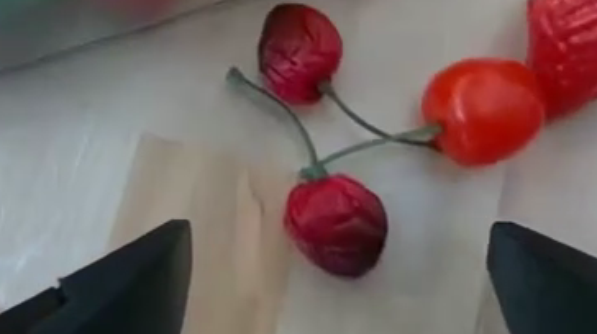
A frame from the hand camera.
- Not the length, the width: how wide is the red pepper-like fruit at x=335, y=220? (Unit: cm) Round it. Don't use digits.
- Two centimetres
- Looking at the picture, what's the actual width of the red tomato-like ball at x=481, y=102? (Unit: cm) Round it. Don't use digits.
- Two centimetres
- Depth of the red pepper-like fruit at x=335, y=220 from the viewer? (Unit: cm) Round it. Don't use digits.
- Eleven centimetres
